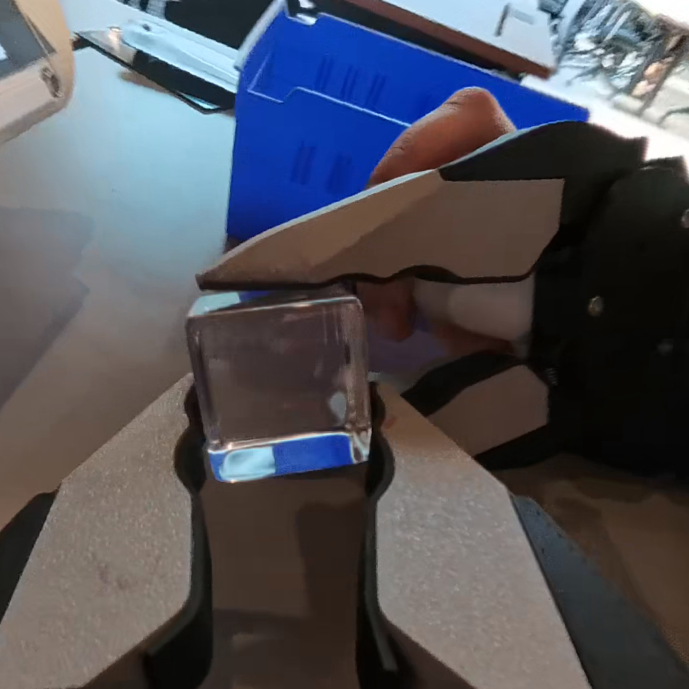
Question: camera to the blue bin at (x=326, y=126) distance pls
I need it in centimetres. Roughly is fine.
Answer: 33 centimetres, roughly.

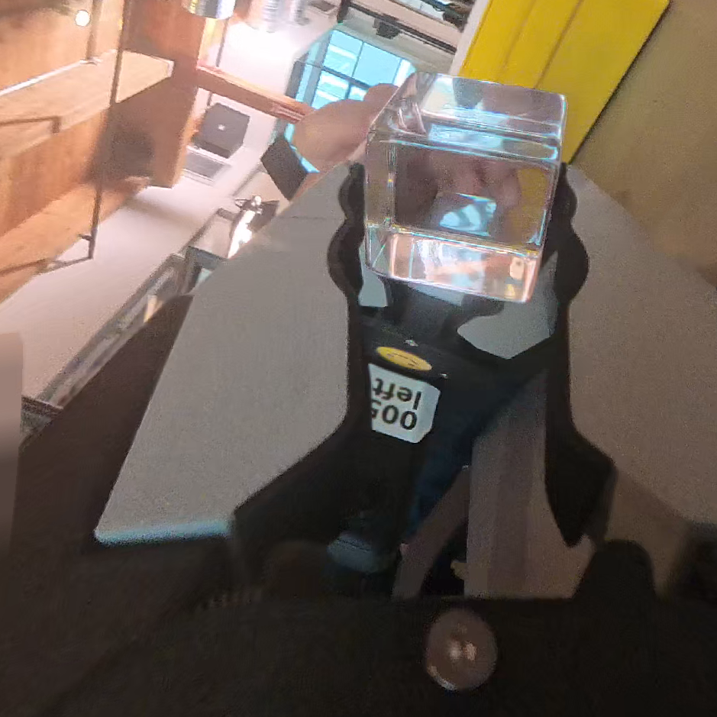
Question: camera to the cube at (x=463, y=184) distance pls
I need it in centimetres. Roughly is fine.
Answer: 12 centimetres, roughly.

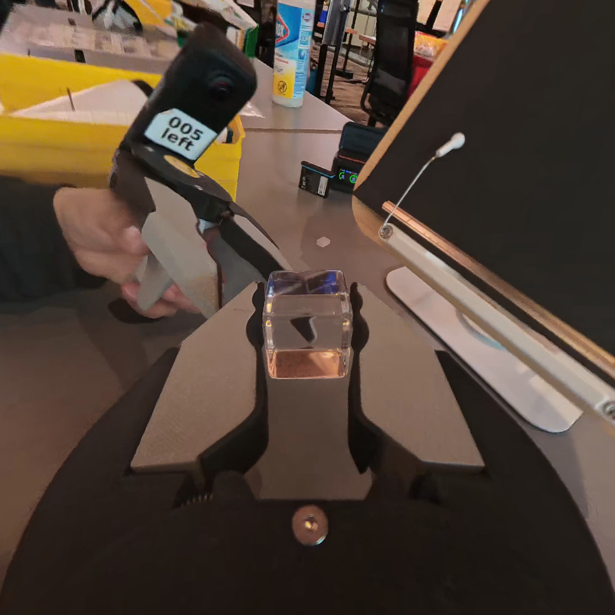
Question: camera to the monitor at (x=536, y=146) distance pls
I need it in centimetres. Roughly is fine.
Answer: 22 centimetres, roughly.

